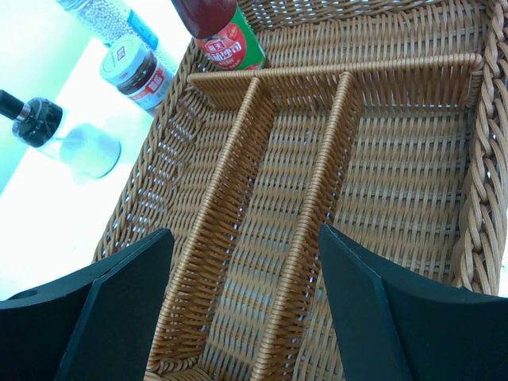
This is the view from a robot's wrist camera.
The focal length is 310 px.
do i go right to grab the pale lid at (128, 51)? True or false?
false
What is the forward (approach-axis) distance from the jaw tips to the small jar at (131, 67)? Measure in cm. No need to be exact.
24 cm
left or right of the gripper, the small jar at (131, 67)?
left
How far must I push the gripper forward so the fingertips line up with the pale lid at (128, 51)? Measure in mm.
257 mm
